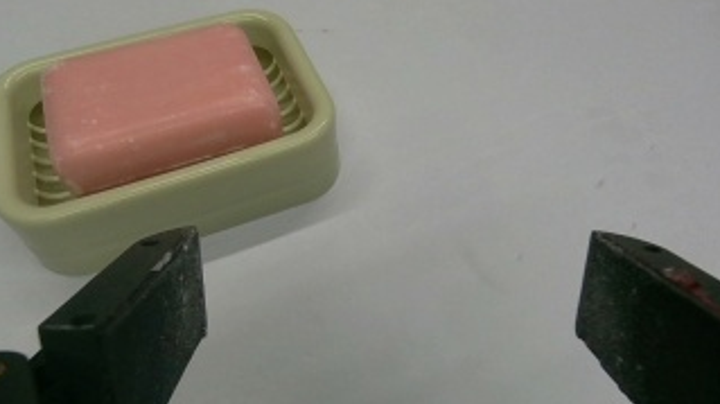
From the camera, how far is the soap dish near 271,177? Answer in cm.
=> The soap dish near 271,177 sits about 18.0 centimeters away.
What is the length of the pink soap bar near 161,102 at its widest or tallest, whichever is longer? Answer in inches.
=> Best guess, 2.9 inches.
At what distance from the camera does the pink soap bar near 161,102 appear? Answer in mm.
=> Roughly 165 millimeters.
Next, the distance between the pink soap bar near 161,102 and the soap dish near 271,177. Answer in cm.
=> Estimated: 4.5 centimeters.
